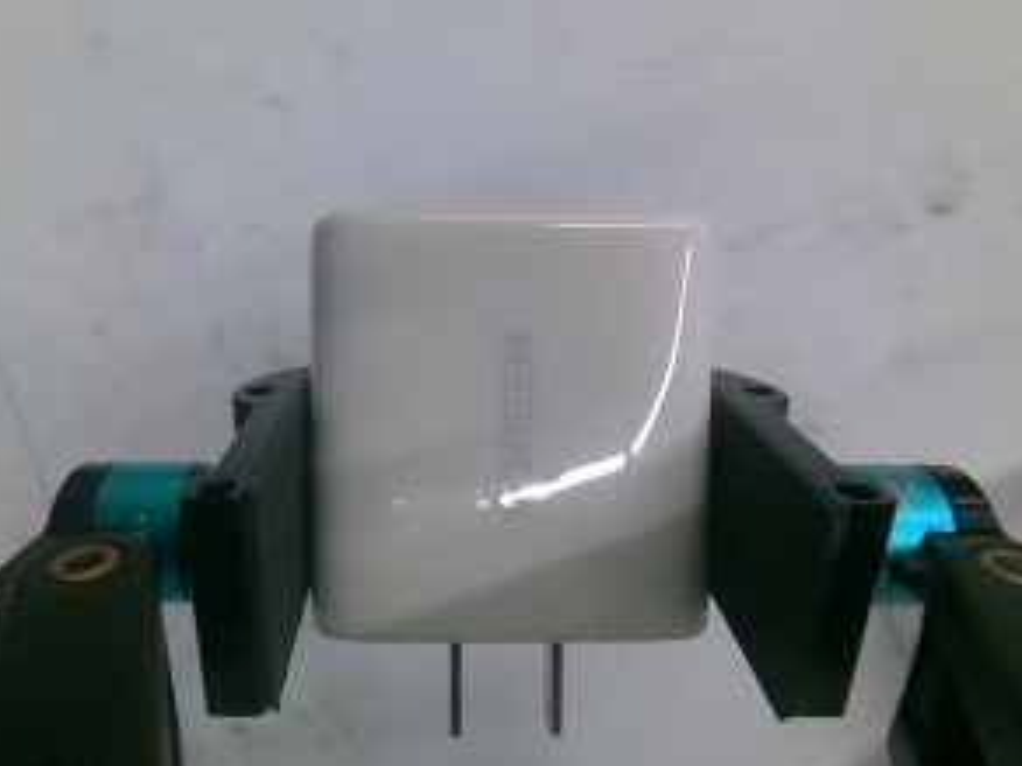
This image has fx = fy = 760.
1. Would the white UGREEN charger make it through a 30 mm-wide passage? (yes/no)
No
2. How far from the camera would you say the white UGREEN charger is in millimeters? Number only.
92
